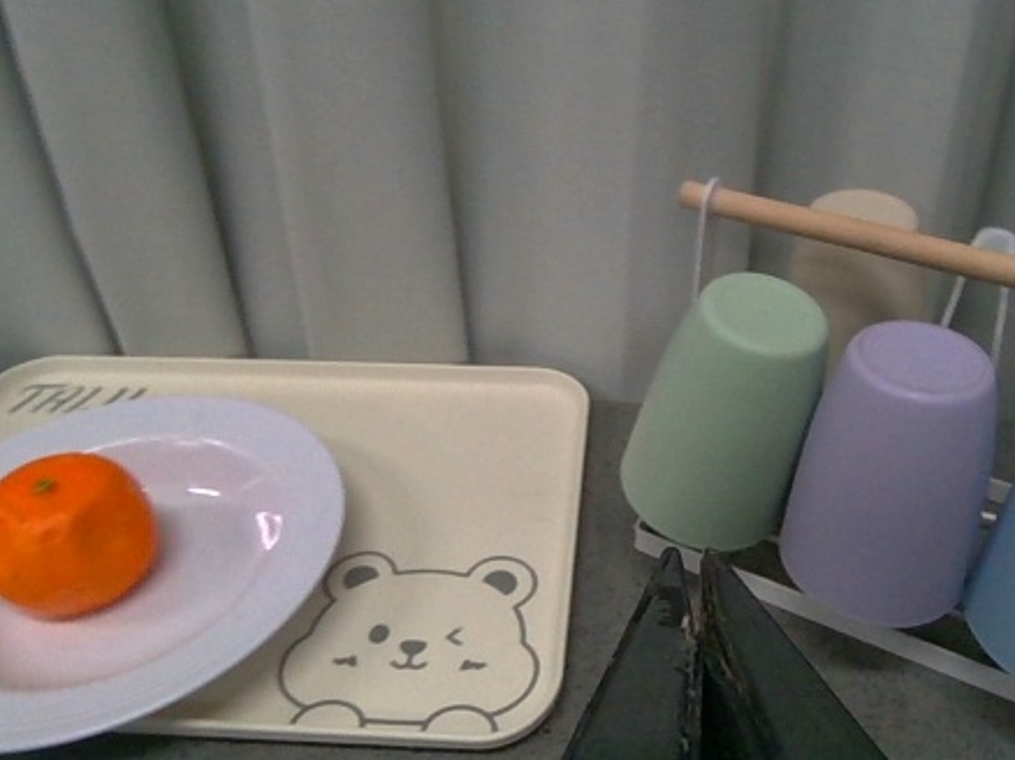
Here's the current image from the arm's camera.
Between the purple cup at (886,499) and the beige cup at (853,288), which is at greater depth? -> the beige cup
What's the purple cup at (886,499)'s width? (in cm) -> 6.7 cm
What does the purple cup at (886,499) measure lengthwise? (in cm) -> 11.9 cm
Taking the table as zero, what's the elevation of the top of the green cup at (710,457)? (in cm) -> 16.3 cm
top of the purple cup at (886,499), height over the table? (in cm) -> 16.3 cm
